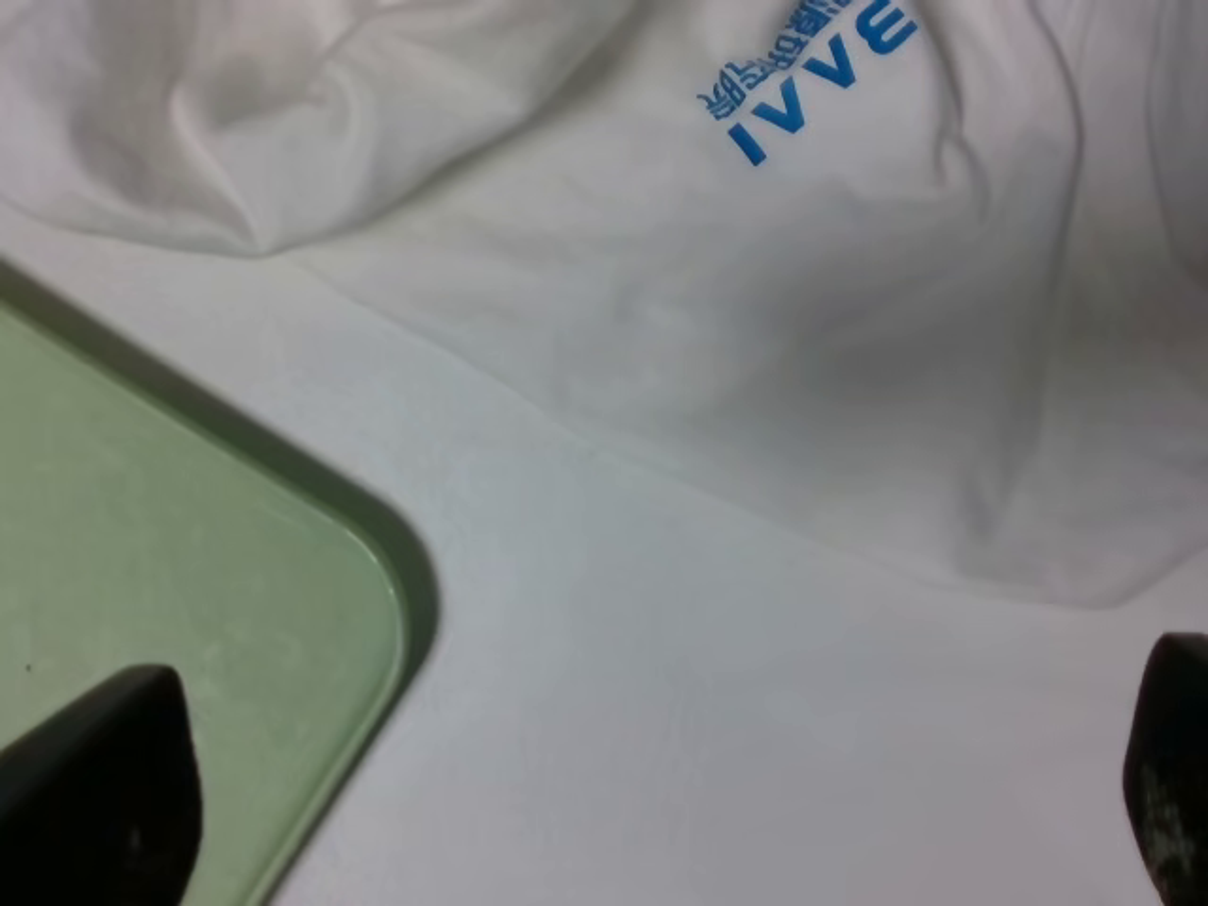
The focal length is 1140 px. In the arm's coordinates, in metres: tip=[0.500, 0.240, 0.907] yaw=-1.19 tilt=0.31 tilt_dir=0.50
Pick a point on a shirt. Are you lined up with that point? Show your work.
Shirt: at (791, 338)
Spot straight below the gripper: (649, 507)
Error right in the image ~ 0.036 m
Error up in the image ~ 0.044 m
Image right, in the arm's axes = (cos(yaw), sin(yaw)) = (cos(-1.19), sin(-1.19)) = (0.372, -0.928)
Image up, in the arm's axes = (-sin(yaw), cos(yaw)) = (0.928, 0.372)
Move = error right * image right + error up * image up = 0.036 * (0.372, -0.928) + 0.044 * (0.928, 0.372) = (0.054, -0.017) m
Target = tip + move = (0.500, 0.240) + (0.054, -0.017) = (0.554, 0.223) m
Distance to move = sqrt(0.054**2 + (-0.017)**2) = 0.057 m
Lined up (within 0.02 m)? 0.057 >= 0.02, so no
